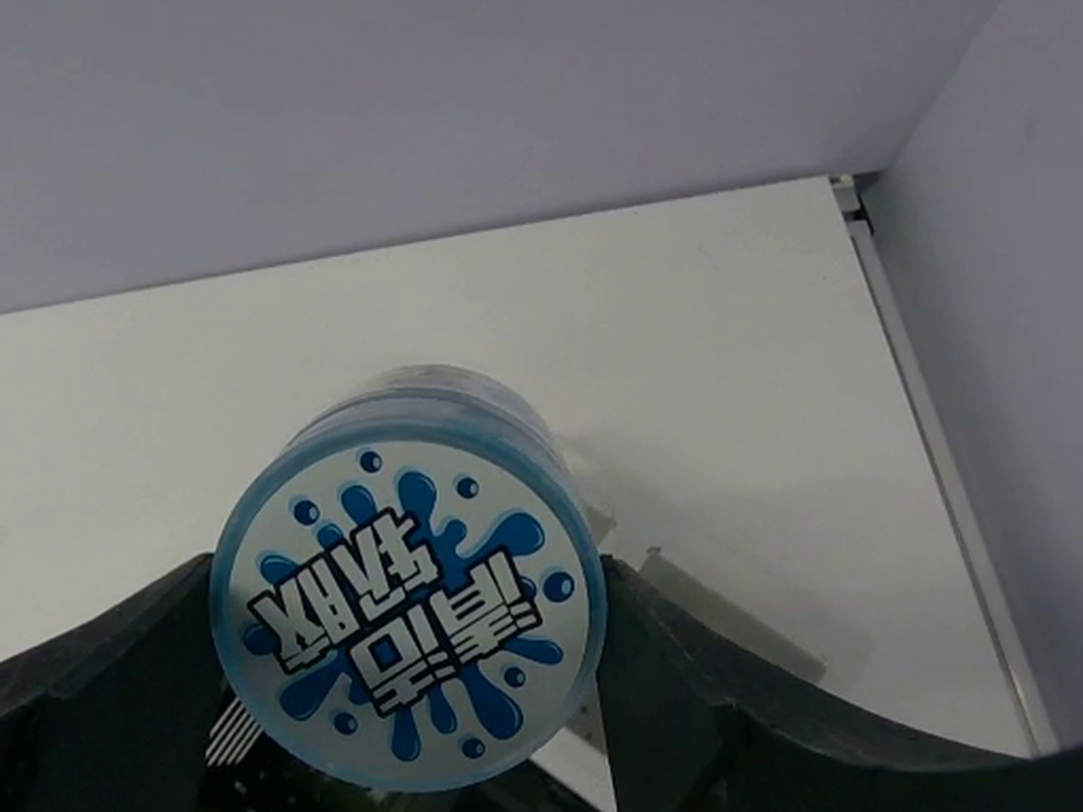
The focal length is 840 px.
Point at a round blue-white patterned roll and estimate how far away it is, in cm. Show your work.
Pixel: (410, 584)
Edge pixels: (224, 661), (582, 518)
Apparent size = √((582 - 224)² + (661 - 518)²) = 386 px
Physical size ≈ 6.2 cm
Depth = focal length × physical size / apparent size = 840 × 6.2 / 386 = 13.5 cm
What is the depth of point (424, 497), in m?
0.127
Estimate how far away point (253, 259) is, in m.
0.518
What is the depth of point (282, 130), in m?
0.420
